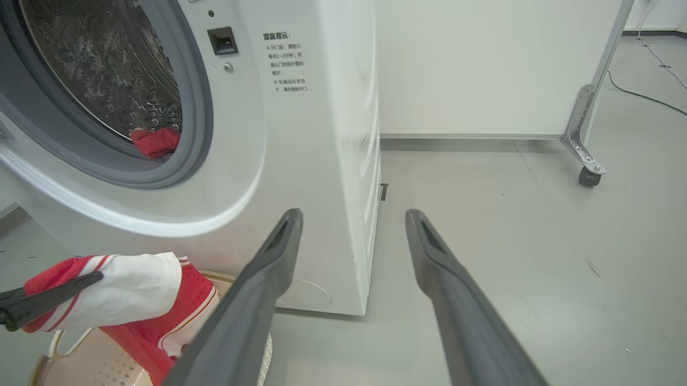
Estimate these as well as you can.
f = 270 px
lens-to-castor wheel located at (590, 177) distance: 65.2 cm
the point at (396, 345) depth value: 43.4 cm
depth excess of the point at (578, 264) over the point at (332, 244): 16.3 cm
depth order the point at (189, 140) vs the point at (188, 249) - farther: The point at (188, 249)
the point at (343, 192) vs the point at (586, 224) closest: The point at (343, 192)
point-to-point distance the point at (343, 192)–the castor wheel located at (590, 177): 74.0 cm
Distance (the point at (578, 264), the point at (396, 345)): 40.3 cm
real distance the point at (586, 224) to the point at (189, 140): 78.6 cm
